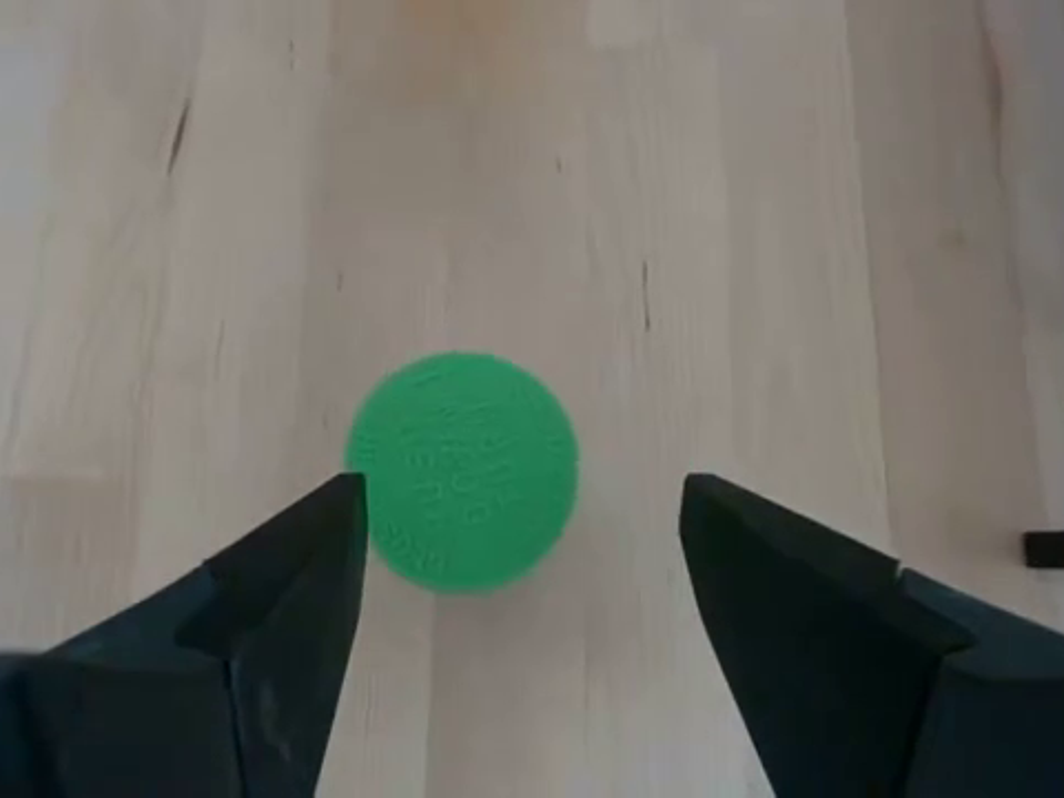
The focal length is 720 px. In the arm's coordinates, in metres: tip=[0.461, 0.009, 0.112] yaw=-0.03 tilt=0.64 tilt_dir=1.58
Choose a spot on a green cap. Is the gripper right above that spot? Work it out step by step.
Green cap: at (464, 471)
Where the gripper would land: (519, 524)
Gap right in the picture ≈ -0.009 m
Gap up in the picture ≈ 0.010 m
Picture right, in the arm's axes = (cos(yaw), sin(yaw)) = (cos(-0.03), sin(-0.03)) = (1.000, -0.030)
Picture up, in the arm's axes = (-sin(yaw), cos(yaw)) = (0.030, 1.000)
Move = gap right * picture right + gap up * picture up = -0.009 * (1.000, -0.030) + 0.010 * (0.030, 1.000) = (-0.009, 0.010) m
Target = tip + move = (0.461, 0.009) + (-0.009, 0.010) = (0.452, 0.019) m
Length of the move = sqrt((-0.009)^2 + 0.010^2) = 0.013 m
Lined up (within 0.02 m)? 0.013 < 0.02, so yes
